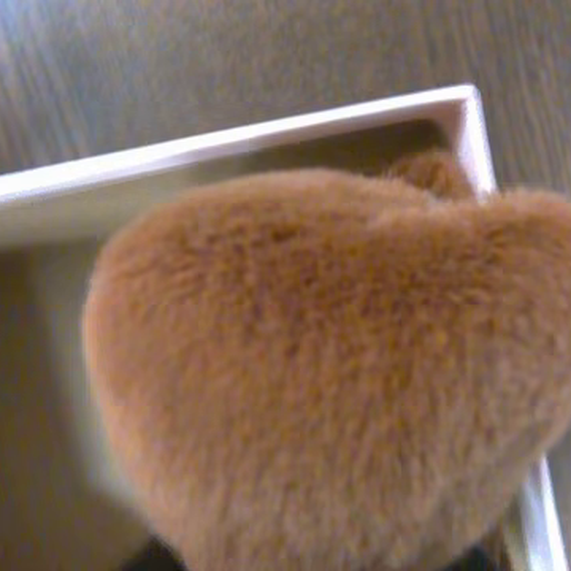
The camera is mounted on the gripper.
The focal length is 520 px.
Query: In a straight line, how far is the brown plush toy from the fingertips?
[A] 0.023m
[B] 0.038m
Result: B
